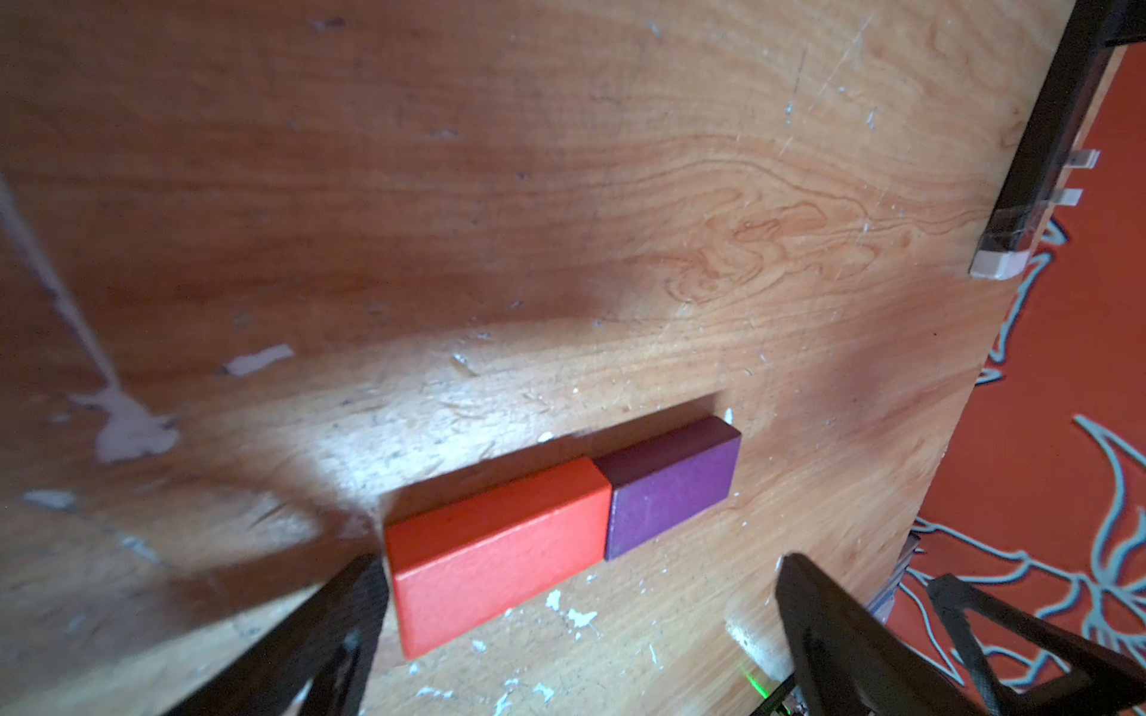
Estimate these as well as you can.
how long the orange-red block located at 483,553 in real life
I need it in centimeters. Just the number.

5.9

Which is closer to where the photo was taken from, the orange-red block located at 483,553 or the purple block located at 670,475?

orange-red block

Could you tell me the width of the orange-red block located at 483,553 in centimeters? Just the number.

3.2

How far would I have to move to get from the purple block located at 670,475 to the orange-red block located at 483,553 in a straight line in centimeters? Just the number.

6.3

